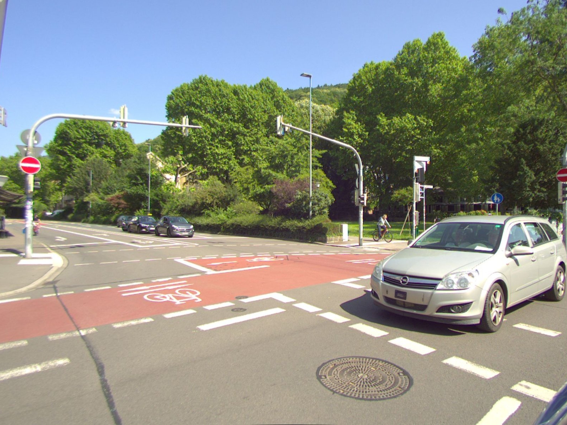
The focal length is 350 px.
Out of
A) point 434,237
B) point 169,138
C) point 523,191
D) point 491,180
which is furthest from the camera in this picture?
point 169,138

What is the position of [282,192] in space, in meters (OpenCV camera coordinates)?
(-0.05, -1.46, 26.35)

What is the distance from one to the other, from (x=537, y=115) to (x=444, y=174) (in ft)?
133

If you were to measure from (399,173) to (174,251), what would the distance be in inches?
2748

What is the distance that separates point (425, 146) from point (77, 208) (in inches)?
2797

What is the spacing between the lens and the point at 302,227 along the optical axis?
74.4 feet

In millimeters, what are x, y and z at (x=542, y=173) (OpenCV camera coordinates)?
(14445, -2089, 19158)

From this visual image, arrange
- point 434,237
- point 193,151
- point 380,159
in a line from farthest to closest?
point 193,151 → point 380,159 → point 434,237

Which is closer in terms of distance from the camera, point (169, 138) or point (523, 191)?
point (523, 191)

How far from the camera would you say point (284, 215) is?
2561 cm

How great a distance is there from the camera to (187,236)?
24765 mm

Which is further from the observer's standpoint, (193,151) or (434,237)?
(193,151)

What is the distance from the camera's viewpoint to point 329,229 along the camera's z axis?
2134 cm

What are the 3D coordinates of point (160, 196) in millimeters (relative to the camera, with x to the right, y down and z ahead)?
(-14709, -1911, 42615)

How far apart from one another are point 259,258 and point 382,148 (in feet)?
183

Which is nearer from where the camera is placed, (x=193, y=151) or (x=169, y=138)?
(x=193, y=151)

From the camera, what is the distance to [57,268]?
10541mm

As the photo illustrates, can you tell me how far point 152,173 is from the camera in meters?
47.0

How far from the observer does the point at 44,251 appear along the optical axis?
1496cm

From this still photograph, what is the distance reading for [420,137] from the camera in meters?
58.5

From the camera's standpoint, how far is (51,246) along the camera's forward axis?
18739 millimetres

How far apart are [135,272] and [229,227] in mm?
20636

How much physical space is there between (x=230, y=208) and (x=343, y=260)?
843 inches
